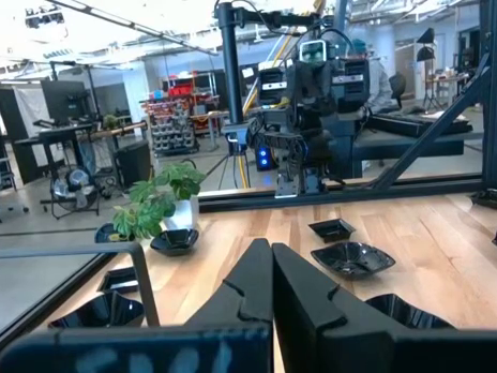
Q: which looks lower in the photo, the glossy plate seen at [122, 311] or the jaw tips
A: In the photo, the glossy plate seen at [122, 311] appears lower than the jaw tips.
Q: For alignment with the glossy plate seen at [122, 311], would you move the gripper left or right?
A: Left, as far as I can tell.
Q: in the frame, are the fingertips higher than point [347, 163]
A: No.
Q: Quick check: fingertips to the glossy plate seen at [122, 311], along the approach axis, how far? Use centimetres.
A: 21.7 centimetres in the pointing direction.
